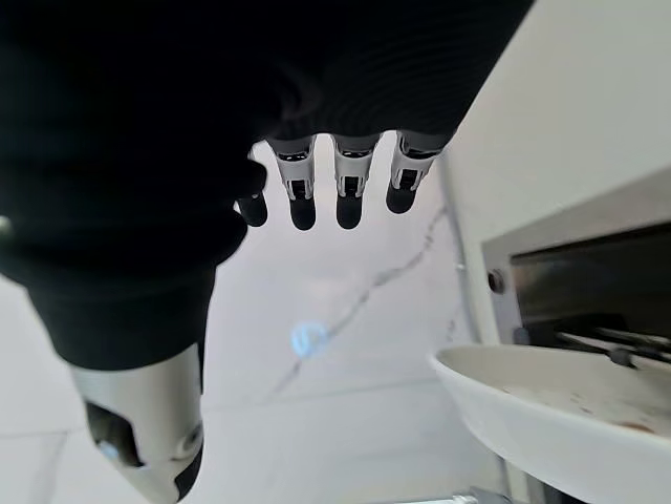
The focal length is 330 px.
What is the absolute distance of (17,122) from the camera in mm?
42

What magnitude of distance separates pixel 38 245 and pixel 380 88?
7.3 centimetres

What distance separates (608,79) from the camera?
0.218 metres

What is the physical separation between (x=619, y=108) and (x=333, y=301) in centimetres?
36.6

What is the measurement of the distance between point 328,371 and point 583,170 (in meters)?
0.371

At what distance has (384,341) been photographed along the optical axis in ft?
1.600

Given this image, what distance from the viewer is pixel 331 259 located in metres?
0.505

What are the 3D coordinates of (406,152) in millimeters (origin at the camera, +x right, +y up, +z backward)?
(38, 51, -144)

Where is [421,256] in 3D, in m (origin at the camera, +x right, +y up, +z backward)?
(0.158, 0.019, -0.505)

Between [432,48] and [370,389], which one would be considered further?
[370,389]

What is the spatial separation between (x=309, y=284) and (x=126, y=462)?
16.91 inches

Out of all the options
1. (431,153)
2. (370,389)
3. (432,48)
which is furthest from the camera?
(370,389)

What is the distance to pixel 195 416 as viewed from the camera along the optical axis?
80 mm

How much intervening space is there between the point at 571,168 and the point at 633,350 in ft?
0.517

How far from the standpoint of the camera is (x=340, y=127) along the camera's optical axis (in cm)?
9.0

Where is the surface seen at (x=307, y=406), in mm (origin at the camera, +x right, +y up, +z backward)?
(-16, -196, -473)

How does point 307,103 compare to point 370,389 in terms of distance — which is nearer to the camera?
point 307,103

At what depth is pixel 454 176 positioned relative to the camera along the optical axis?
525 millimetres

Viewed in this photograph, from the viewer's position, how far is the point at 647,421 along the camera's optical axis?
134 mm

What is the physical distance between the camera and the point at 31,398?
47.2 cm

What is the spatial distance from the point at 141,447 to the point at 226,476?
464mm

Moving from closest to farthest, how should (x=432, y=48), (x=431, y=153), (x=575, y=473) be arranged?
(x=432, y=48), (x=575, y=473), (x=431, y=153)

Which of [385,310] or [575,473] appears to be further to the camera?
[385,310]
